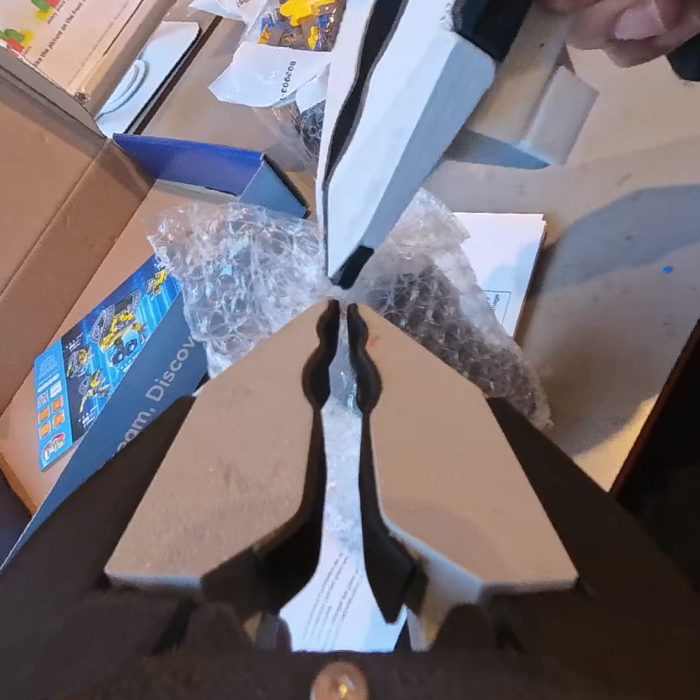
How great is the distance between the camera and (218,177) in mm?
400

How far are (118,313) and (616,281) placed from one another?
384mm

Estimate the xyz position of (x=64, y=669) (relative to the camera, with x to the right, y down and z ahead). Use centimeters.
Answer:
(-3.2, 3.6, 5.5)

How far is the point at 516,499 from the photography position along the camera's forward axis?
0.07 meters

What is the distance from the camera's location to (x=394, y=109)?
108mm

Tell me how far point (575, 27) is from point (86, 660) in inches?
7.05

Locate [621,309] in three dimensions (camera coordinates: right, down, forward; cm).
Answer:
(13.0, -1.9, 23.5)

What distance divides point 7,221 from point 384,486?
49.5 cm

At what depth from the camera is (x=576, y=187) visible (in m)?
0.27

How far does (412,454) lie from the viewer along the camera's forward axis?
8.3 cm

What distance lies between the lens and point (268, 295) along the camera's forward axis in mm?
151

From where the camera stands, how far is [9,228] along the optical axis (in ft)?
1.44

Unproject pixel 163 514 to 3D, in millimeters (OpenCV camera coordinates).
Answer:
(-28, 24, 72)

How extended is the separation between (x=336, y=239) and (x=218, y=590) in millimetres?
91

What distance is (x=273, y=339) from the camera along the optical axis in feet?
0.37

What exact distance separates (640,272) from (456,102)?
178 millimetres

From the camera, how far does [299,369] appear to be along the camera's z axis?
102 millimetres
